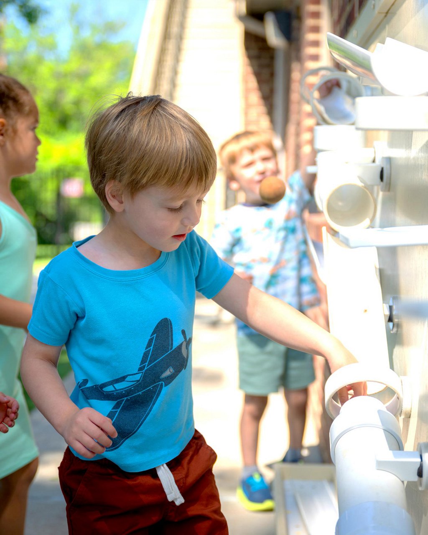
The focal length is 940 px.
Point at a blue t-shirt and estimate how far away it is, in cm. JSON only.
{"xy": [131, 342], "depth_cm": 154.9}
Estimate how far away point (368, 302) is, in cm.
149.1
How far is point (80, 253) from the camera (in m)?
1.561
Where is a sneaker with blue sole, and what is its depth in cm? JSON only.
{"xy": [255, 494], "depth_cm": 227.2}
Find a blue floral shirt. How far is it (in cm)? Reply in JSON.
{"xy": [269, 246], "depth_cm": 237.8}
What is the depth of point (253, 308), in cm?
160.3
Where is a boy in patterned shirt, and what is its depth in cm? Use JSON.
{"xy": [277, 276], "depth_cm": 237.4}
